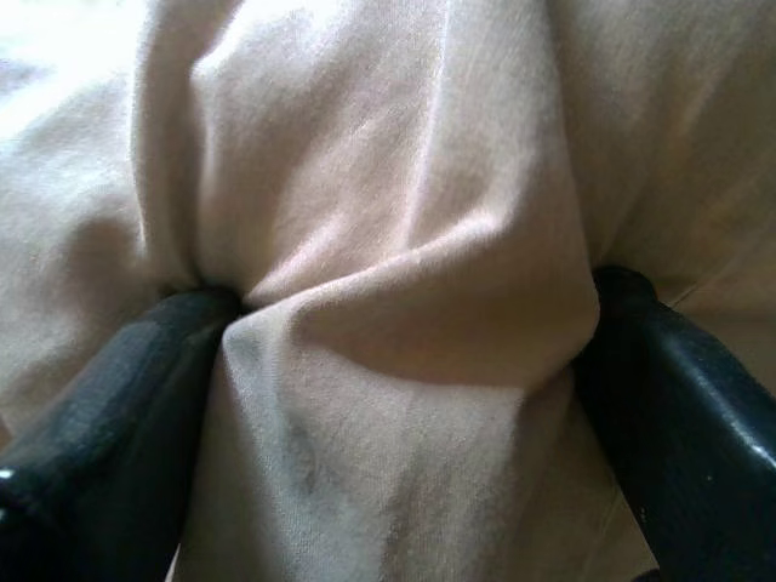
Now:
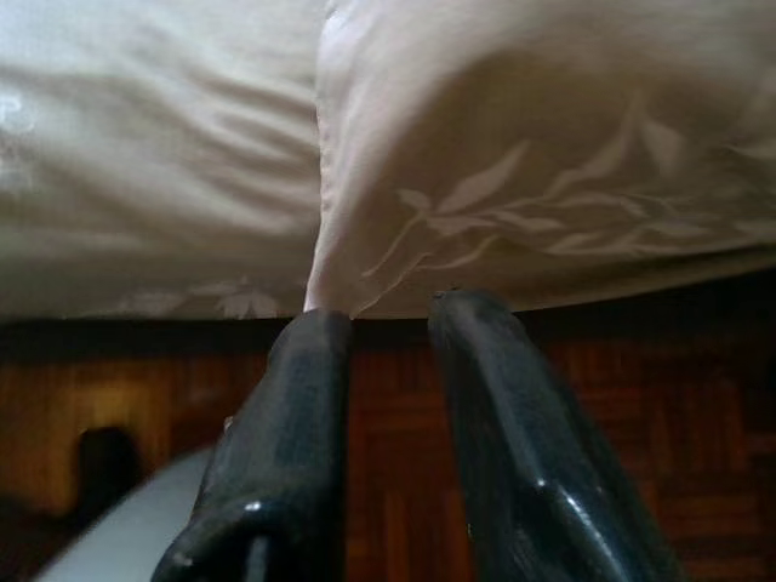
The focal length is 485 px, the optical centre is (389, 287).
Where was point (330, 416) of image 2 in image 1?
on the gripper
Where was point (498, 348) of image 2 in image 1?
on the gripper
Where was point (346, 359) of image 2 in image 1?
on the gripper
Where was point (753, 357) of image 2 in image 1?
out of view
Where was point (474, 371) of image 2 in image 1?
on the gripper
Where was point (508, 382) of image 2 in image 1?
on the gripper
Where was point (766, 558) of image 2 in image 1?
out of view
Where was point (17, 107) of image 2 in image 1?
out of view
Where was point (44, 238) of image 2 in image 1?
out of view
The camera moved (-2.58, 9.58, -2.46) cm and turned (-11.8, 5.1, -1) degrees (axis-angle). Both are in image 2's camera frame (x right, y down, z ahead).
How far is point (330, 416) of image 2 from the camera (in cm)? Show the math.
Match in image 1: it moves with the camera, so can't triangulate
Depth ≈ 6.3 cm
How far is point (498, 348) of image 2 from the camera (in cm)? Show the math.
Match in image 1: it moves with the camera, so can't triangulate
Depth ≈ 7.0 cm
